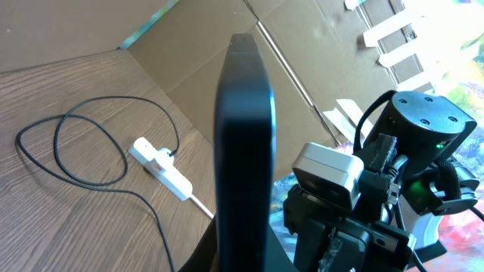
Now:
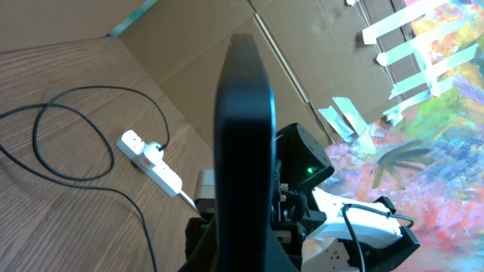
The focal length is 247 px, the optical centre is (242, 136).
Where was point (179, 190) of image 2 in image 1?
[190, 195]
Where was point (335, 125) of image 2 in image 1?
[341, 127]
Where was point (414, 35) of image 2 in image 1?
[415, 36]
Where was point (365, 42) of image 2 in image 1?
[367, 45]
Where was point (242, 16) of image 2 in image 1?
[245, 24]
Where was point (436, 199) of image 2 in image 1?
hidden
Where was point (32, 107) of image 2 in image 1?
[52, 118]
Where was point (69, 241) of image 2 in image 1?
[89, 242]
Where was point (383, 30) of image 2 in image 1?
[384, 32]
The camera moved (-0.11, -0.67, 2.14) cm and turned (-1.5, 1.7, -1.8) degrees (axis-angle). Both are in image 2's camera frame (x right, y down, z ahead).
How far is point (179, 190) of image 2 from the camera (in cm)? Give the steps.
Match in image 1: (190, 195)
Lens distortion: small
With the camera's turn undone = (190, 195) rotated by (1.5, -1.7, 1.8) degrees = (181, 187)
Shift in y = 187 - 190 = -3 px, too small to triangulate
Depth by eye ~ 65.8 cm
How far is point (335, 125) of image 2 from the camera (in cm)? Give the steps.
Match in image 1: (341, 127)
Lens distortion: small
With the camera's turn undone = (341, 127) rotated by (1.5, -1.7, 1.8) degrees = (333, 124)
Shift in x = 333 - 335 = -2 px, too small to triangulate
Depth by eye ~ 100.2 cm
